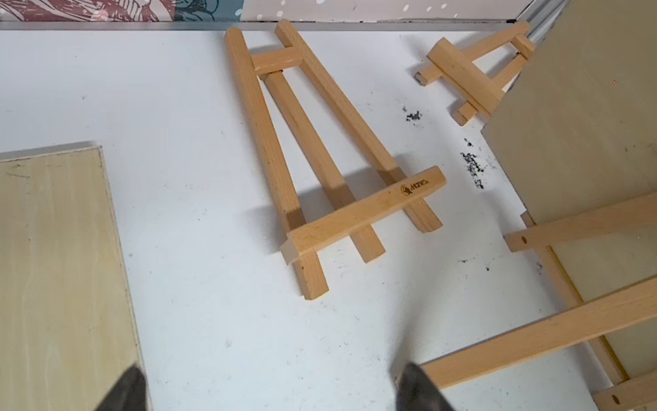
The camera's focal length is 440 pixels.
The distance from the camera to the point at (429, 78) is 59.0 centimetres.
The estimated distance from the point at (134, 410) to the point at (449, 393) is 37.9 centimetres.
Checking the point at (571, 96) against the point at (518, 264), the farther from the camera turns out to be the point at (518, 264).
Between the point at (103, 265) and the point at (518, 264), the distance is 42.7 centimetres.
Looking through the camera, the point at (449, 393) is about 42.3 centimetres away.
From the point at (571, 96) to the point at (429, 78) it is 25.2 centimetres.
Of the point at (134, 410) and the point at (103, 265), the one farther from the camera is the point at (103, 265).
